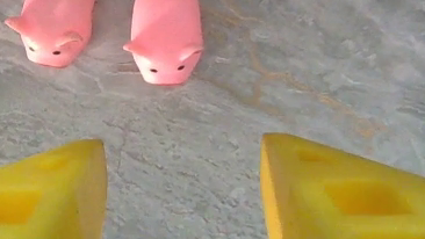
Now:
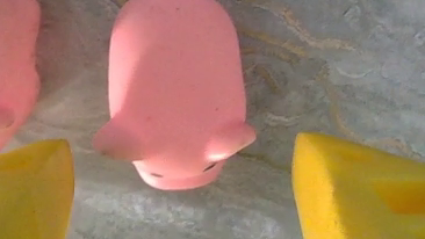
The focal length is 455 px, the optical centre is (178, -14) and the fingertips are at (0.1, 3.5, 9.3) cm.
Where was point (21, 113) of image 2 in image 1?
[83, 41]
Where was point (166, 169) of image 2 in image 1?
[159, 67]
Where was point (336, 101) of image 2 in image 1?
[253, 50]
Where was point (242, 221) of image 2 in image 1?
[199, 117]
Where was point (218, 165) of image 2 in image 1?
[187, 69]
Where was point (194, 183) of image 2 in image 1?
[173, 80]
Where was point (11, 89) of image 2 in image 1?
[81, 25]
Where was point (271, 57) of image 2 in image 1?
[219, 25]
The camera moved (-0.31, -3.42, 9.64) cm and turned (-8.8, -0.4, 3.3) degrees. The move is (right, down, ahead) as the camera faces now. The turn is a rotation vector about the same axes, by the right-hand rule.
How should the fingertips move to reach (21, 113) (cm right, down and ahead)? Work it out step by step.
Match in image 1: (83, 41)
Lens distortion: small
Without the rotation = (83, 41) rotated by (8.8, 0.4, -3.3) degrees = (88, -24)
Parallax in y = -24 - 113 = -137 px
Pixels from centre = -24 - (-14) = -10 px
Depth = (focal length * move down - pixels from centre * move ahead) / parallax = (455 * (-3.42) - (-10) * 9.64) / (-137) = (-1556.1 - (-96.4)) / (-137) = -1459.7 / (-137) = 10.7 cm
Right of the camera = (x - centre x) * depth / focal length = (21 - 178) * 10.7 / 455 = -3.7 cm
Down from the camera = (y - centre y) * depth / focal length = (113 - (-14)) * 10.7 / 455 = 3.0 cm
From the fingertips = (right, down, depth) - fingertips = (-3.7, 3.0, 10.7) - (0.1, 3.5, 9.3) = (-3.8, -0.5, 1.4) cm
Would the fingertips close on that exact spot? maybe
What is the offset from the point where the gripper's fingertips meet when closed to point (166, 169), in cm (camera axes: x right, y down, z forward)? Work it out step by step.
Match in image 1: (159, 67)
Lens distortion: small
Without the rotation = (159, 67) rotated by (8.8, 0.4, -3.3) degrees = (165, -3)
Parallax in y = -3 - 169 = -172 px
Pixels from centre = -3 - (-14) = 11 px
Depth = (focal length * move down - pixels from centre * move ahead) / parallax = (455 * (-3.42) - 11 * 9.64) / (-172) = (-1556.1 - 106.04) / (-172) = -1662.14 / (-172) = 9.7 cm
Right of the camera = (x - centre x) * depth / focal length = (166 - 178) * 9.7 / 455 = -0.3 cm
Down from the camera = (y - centre y) * depth / focal length = (169 - (-14)) * 9.7 / 455 = 3.9 cm
From the fingertips = (right, down, depth) - fingertips = (-0.3, 3.9, 9.7) - (0.1, 3.5, 9.3) = (-0.4, 0.4, 0.4) cm
Would the fingertips close on that exact spot? yes
